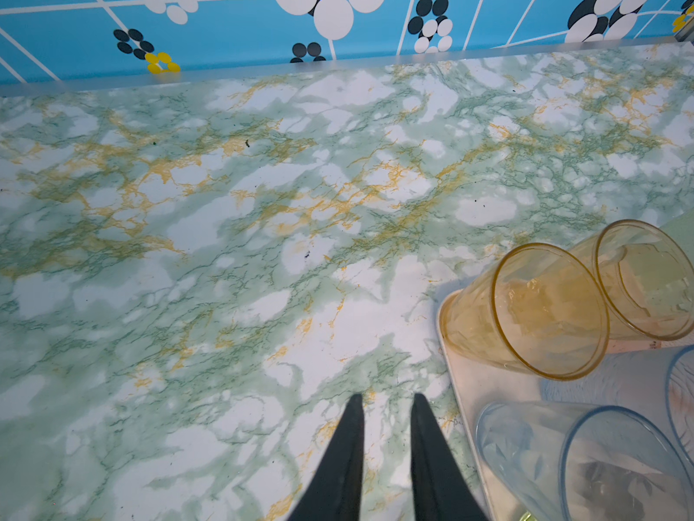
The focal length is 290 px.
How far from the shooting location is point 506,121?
39.4 centimetres

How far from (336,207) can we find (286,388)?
0.619 ft

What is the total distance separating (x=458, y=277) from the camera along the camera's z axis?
1.082ft

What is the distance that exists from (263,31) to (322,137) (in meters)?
0.16

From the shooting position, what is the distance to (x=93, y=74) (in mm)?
420

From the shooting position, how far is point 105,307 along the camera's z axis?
0.32 m

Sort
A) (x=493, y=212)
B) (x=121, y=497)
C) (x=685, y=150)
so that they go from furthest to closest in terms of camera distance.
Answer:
(x=685, y=150) > (x=493, y=212) > (x=121, y=497)

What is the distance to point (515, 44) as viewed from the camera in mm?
460

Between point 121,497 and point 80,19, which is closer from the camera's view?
point 121,497

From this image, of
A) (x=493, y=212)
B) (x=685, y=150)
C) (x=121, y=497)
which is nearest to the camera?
(x=121, y=497)

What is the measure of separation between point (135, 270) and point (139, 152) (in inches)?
5.36

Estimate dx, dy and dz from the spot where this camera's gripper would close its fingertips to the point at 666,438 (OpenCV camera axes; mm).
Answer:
(175, 54, 57)

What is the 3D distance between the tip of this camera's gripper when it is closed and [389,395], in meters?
0.22

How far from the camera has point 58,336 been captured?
315 millimetres

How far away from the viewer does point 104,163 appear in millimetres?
367

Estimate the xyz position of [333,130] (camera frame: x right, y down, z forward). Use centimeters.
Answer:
(-1.5, -16.3, 38.4)

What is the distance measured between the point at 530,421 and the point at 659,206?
1.299 ft

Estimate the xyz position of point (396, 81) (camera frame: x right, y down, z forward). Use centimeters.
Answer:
(7.4, -24.7, 41.0)

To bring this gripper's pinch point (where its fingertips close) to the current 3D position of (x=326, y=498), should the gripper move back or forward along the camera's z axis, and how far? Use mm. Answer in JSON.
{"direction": "back", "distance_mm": 35}

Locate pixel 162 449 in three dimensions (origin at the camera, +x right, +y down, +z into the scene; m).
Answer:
(-0.156, 0.152, 0.289)

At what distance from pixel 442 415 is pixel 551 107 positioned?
1.451 feet

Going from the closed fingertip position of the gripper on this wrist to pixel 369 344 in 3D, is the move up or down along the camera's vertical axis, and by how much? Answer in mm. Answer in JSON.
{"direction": "down", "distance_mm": 36}

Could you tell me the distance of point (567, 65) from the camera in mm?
430

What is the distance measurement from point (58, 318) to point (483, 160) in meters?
0.49

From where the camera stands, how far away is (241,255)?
0.34 metres

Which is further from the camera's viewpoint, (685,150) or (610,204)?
(685,150)
